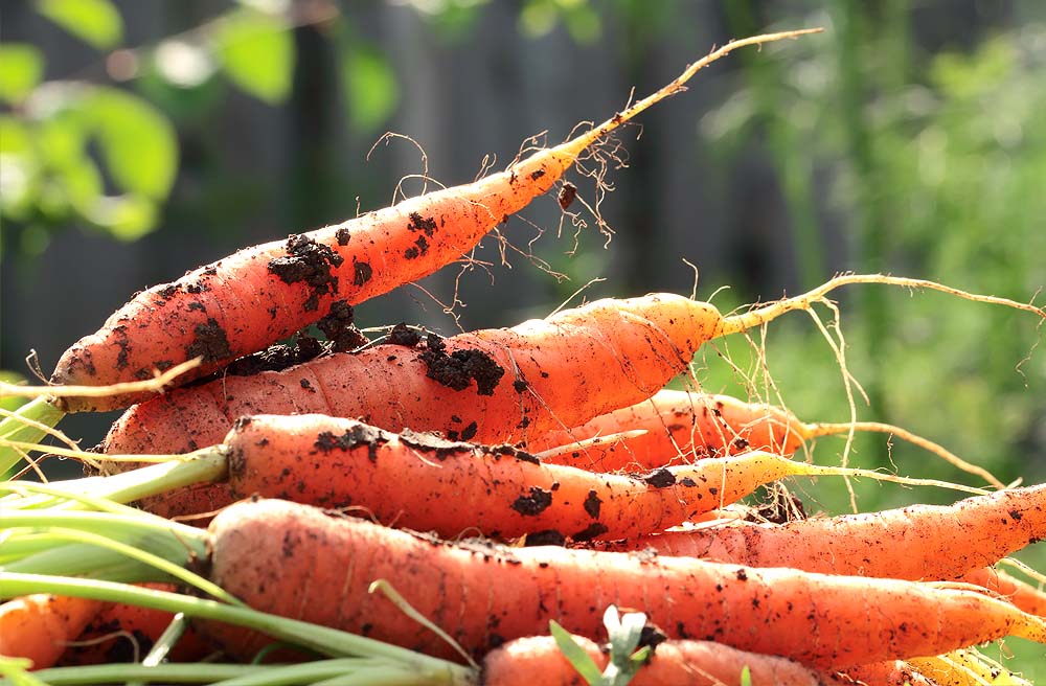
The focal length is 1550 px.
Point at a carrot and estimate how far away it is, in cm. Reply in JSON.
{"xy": [476, 378], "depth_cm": 34.7}
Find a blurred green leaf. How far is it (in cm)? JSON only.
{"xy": [134, 142], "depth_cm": 51.3}
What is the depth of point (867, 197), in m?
0.719
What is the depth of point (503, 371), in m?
0.352
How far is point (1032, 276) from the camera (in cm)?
71.7
